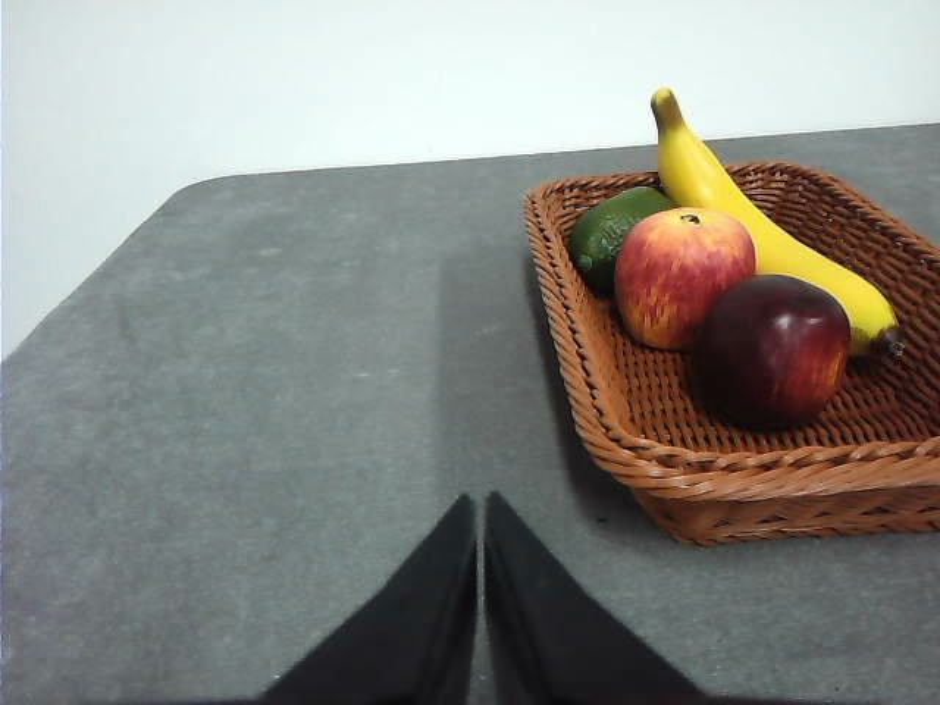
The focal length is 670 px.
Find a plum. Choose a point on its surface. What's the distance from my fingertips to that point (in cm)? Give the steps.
Where the fingertips would meet: at (486, 513), depth ≈ 12.3 cm
Plum: at (771, 348), depth ≈ 26.8 cm
Ahead = object depth − fingertip depth = 26.8 − 12.3 = 14.5 cm
Right of the fingertips ≈ 11.5 cm
Down from the fingertips ≈ -3.1 cm
Distance = √(ahead² + right² + down²) = √(14.5² + 11.5² + (-3.1)²) = 18.8 cm
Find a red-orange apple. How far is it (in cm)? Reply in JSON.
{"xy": [682, 273], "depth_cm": 31.9}
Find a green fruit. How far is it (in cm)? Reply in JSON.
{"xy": [610, 234], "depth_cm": 38.3}
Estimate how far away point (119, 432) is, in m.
0.339
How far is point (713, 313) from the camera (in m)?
0.299
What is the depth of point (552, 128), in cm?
70.0
